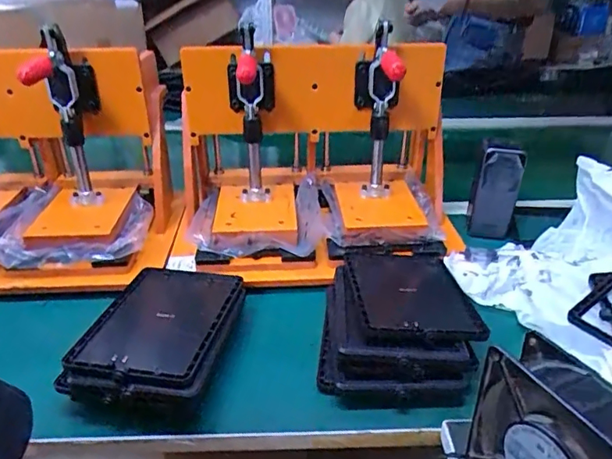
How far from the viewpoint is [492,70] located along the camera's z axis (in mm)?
1496

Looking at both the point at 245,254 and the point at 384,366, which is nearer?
the point at 384,366

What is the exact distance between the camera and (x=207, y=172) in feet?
2.486

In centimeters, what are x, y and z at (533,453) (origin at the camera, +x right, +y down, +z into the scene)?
(14.3, 14.1, 32.4)

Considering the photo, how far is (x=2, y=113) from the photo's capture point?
64.9 cm

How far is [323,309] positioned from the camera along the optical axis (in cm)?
58.5

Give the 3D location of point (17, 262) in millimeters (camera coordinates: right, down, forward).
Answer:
(-335, 39, 599)

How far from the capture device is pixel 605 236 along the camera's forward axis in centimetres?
63.7

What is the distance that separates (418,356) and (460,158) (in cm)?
62.1

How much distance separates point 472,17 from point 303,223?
938 mm

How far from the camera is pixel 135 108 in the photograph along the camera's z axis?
2.187 feet

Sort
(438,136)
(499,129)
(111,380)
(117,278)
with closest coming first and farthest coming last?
(111,380) < (117,278) < (438,136) < (499,129)

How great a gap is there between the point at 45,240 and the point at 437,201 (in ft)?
1.669

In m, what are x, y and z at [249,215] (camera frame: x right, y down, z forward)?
(-0.075, -0.019, 0.680)

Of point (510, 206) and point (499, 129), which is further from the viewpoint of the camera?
point (499, 129)

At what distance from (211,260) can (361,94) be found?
11.03 inches

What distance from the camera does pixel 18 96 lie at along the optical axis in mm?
633

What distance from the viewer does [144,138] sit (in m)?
0.683

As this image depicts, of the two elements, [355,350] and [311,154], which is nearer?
[355,350]

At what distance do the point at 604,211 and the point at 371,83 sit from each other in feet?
1.097

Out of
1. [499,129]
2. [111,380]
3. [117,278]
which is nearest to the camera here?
[111,380]

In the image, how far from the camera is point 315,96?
0.665 metres

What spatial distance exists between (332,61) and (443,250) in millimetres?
262
